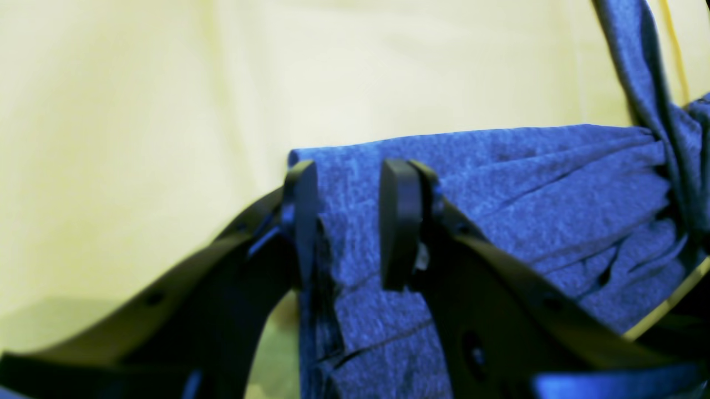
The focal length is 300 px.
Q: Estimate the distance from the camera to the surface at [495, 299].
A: 2.6 inches
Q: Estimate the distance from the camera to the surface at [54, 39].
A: 4.6 inches
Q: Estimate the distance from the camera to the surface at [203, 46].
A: 5.5 inches
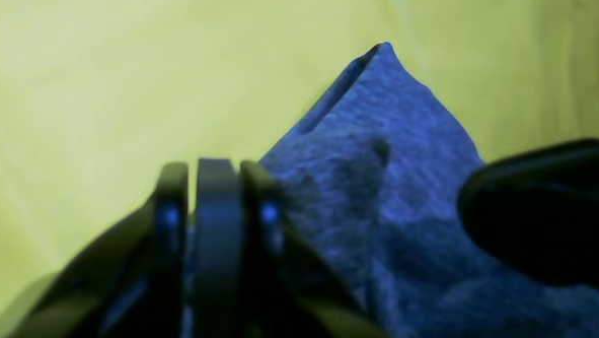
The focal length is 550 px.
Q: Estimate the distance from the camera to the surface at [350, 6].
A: 11.8 inches
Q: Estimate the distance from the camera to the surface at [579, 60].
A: 19.4 inches
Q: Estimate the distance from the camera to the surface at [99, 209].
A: 7.1 inches
